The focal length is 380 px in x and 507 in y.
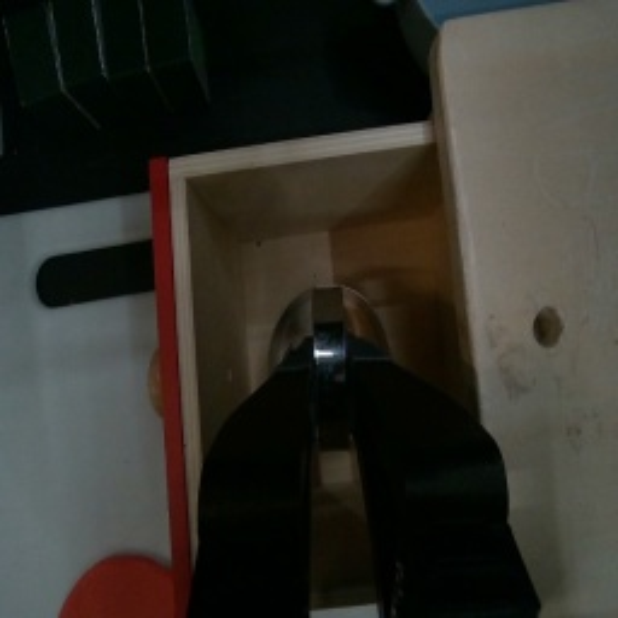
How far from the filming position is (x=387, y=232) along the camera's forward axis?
0.671 ft

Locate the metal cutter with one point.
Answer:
[336,307]

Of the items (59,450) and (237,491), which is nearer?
(237,491)

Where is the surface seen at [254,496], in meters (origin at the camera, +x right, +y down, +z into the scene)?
(-0.010, 0.026, 0.071)

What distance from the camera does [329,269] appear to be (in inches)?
8.07

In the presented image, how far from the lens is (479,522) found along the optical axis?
7.1 centimetres

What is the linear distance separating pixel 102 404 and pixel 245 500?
0.608ft

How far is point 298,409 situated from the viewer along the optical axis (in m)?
0.091

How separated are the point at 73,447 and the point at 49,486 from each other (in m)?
0.022

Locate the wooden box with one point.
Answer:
[520,194]

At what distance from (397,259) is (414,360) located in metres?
0.042

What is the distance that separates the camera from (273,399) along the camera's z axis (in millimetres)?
95

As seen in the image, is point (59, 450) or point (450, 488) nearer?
point (450, 488)

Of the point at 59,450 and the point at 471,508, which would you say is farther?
the point at 59,450

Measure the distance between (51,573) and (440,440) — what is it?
24.1 centimetres

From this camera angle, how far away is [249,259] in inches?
8.13

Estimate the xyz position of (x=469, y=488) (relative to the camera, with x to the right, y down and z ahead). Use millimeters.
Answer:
(31, 25, 71)

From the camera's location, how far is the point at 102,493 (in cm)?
21.8

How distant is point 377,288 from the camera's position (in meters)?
0.204
